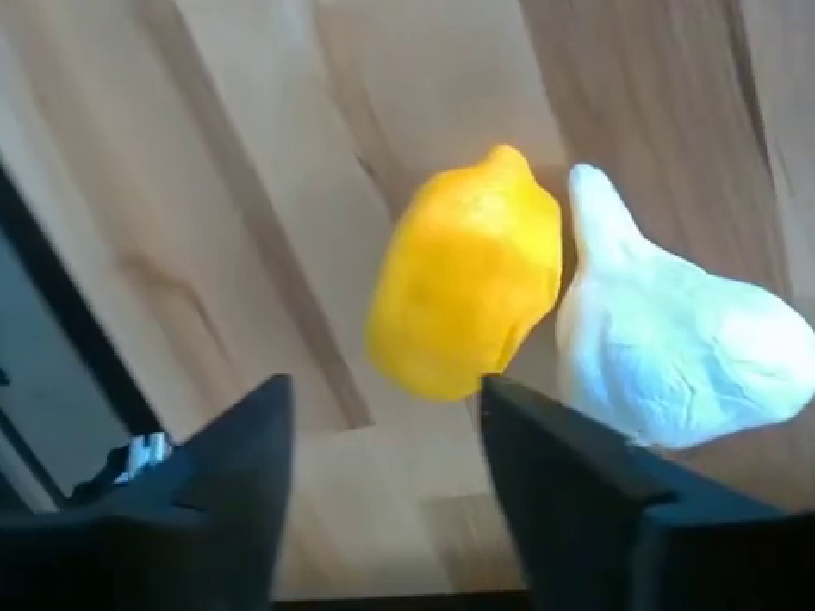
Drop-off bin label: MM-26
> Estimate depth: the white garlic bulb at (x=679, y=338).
approximately 4.4 inches
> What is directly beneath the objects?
They are resting on a wooden surface with visible grain.
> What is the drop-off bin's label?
The drop-off bin's label is MM-26.
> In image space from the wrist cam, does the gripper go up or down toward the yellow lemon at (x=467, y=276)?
up
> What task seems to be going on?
The gripper seems to be approaching the objects, perhaps to pick one up.
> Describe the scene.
A yellow, lemon-like object and a white, garlic-like object lie side by side on a wooden surface. Two dark, blurry gripper fingers reach in from the bottom of the view. A dark edge and a greyish area are visible at the left.
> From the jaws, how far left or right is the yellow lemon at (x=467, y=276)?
right 0.7 inches
